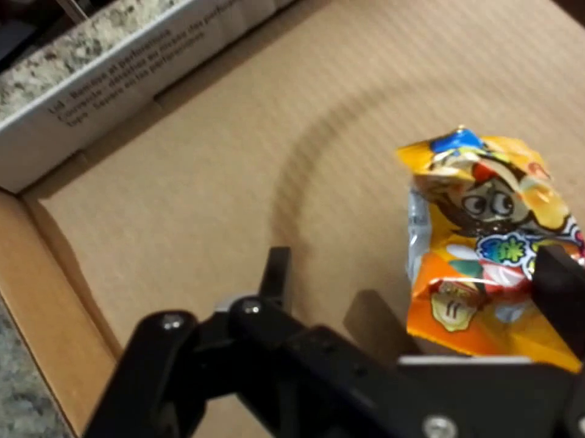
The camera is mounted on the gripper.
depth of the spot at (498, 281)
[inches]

5.8 in.

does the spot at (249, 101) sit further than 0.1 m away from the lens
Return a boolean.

True

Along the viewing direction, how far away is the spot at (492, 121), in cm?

21.4 cm, roughly.

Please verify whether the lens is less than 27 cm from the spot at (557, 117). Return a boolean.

True

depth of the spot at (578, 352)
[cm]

Roughly 12.6 cm from the viewpoint.

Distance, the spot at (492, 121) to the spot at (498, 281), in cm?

The distance is about 10.1 cm.

